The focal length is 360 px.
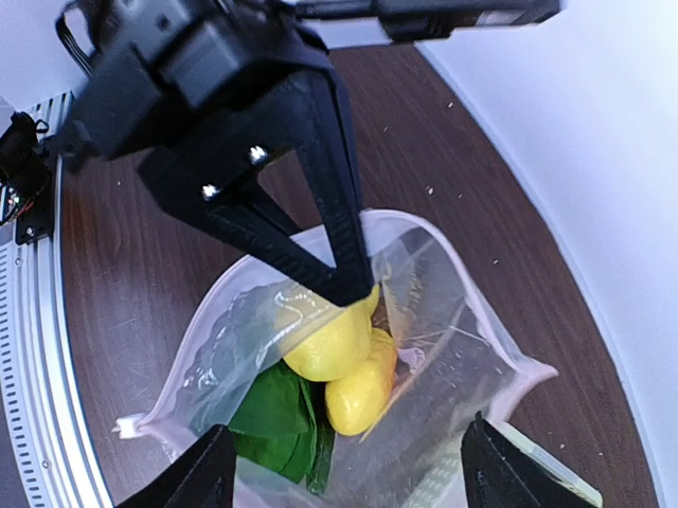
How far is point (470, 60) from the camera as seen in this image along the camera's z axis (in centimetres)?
58.6

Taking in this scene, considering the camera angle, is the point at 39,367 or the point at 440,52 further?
the point at 440,52

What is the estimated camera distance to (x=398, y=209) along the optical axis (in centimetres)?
48.7

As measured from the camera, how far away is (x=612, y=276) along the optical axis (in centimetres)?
44.3

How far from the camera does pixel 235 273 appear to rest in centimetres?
13.4

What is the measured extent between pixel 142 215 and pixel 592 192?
2.104 feet

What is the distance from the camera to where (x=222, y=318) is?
5.59 inches

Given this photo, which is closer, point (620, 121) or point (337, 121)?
point (337, 121)

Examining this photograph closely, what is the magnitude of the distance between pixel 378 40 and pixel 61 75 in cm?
64.4

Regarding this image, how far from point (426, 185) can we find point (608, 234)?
0.293 metres

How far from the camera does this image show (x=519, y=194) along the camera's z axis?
53.8 cm

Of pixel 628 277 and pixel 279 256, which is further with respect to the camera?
pixel 628 277

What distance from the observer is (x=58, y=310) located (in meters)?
0.353

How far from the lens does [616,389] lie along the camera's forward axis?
0.418m

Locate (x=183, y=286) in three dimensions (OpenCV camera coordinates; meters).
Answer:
(-0.190, 0.041, 0.397)

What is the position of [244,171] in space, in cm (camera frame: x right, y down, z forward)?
(-2.9, -2.3, 10.1)
